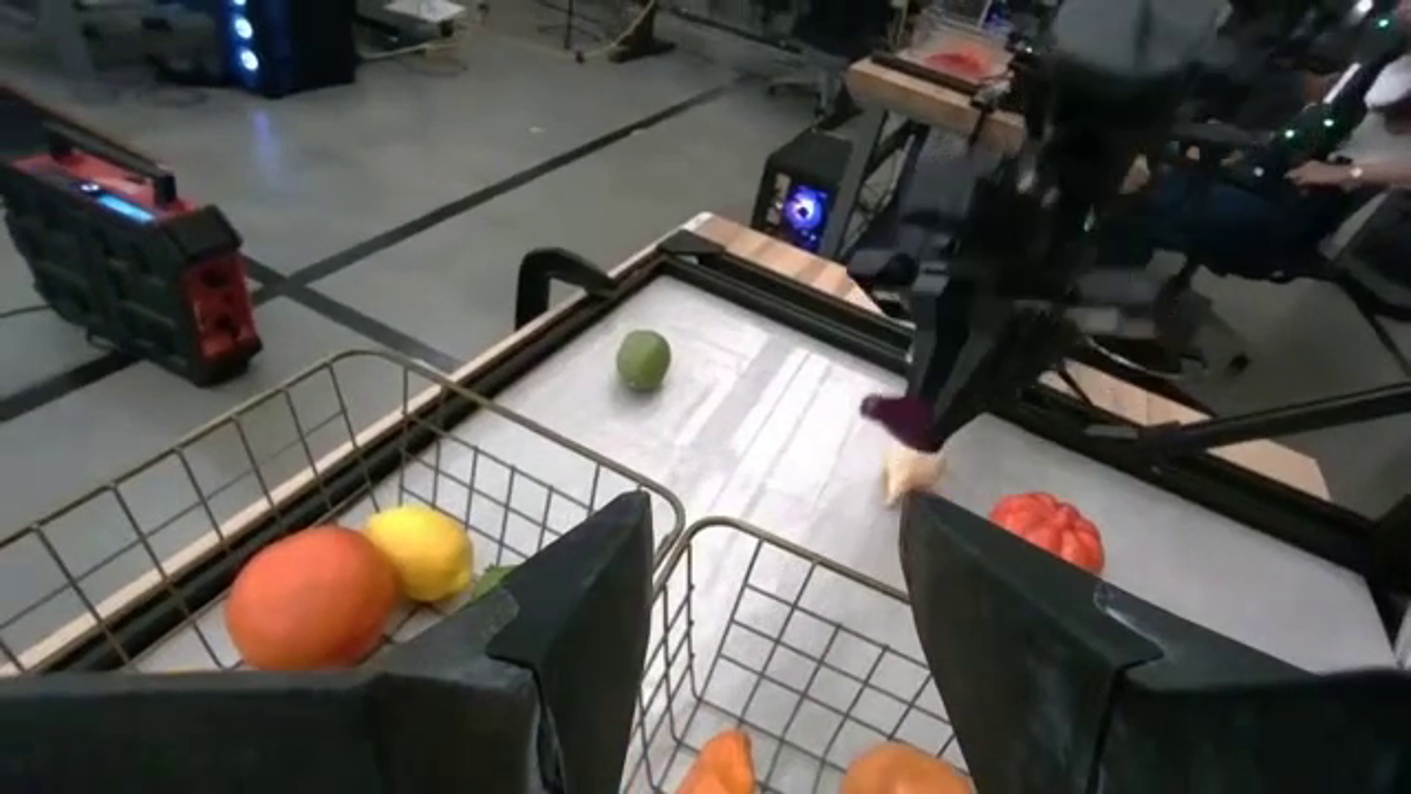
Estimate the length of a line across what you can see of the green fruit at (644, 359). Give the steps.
True size ≈ 5.1 cm
Opposite edges: (644, 331), (644, 391)
Size in pixels = 391 − 331 = 60 px
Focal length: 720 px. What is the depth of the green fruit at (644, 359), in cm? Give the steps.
Depth = focal length × true size ÷ size in pixels = 720 × 5.1 ÷ 60 = 61.2 cm
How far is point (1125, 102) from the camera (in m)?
0.30
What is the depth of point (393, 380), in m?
1.81
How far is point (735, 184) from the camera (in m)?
3.25
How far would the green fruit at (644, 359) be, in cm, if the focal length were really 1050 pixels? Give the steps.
Depth = focal length × true size ÷ size in pixels = 1050 × 5.1 ÷ 60 = 89.2 cm
